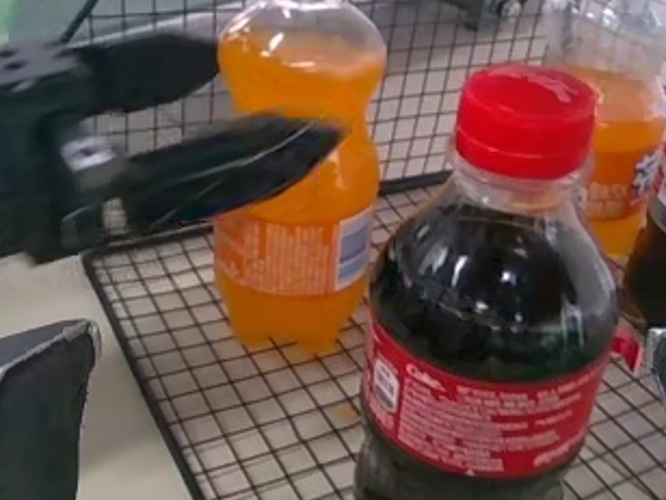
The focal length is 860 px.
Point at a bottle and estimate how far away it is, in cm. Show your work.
Location: (489, 293)
Endpoints: (371, 326), (608, 346)
Size in pixels = √((608 - 371)² + (346 - 326)²) = 238 px
Actual size ≈ 6.0 cm
Depth = focal length × actual size / size in pixels = 860 × 6.0 / 238 = 21.7 cm
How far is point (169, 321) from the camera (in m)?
0.353
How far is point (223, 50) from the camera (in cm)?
29.3
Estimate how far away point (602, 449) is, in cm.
31.0
